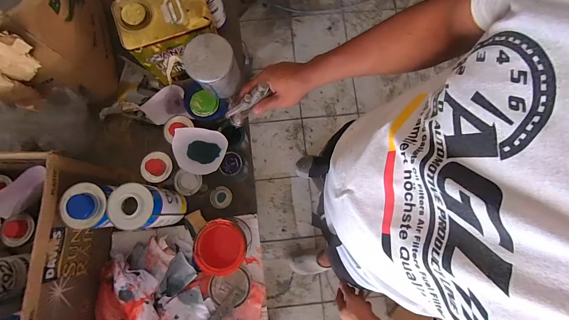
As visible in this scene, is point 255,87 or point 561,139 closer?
point 561,139

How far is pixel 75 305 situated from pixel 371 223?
609mm

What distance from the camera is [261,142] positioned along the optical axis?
4.590 ft

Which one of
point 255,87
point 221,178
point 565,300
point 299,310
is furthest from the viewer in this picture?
point 299,310

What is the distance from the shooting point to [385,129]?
0.324 metres

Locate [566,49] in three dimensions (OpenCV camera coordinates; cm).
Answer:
(17.0, -6.6, 16.6)

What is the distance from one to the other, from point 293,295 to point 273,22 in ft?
4.621

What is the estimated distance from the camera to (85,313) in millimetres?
576

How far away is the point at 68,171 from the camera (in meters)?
0.547

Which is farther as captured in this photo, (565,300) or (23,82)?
(23,82)

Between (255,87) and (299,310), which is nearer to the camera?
(255,87)

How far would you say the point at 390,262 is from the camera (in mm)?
295

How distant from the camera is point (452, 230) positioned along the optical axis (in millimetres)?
229

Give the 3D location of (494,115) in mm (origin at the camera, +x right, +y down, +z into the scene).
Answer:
(153, -32, 201)

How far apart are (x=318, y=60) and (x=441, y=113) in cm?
26.0

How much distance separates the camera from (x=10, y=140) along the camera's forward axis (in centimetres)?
65.2

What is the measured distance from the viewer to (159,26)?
50.2 centimetres

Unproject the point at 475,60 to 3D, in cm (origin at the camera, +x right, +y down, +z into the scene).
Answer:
(15.9, -8.3, 22.9)

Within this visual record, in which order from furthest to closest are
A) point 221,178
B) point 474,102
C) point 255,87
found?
1. point 221,178
2. point 255,87
3. point 474,102

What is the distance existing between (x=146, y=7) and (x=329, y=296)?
49.26 inches

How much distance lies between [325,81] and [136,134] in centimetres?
53.7

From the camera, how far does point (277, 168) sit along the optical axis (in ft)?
4.525

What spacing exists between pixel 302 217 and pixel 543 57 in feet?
3.973
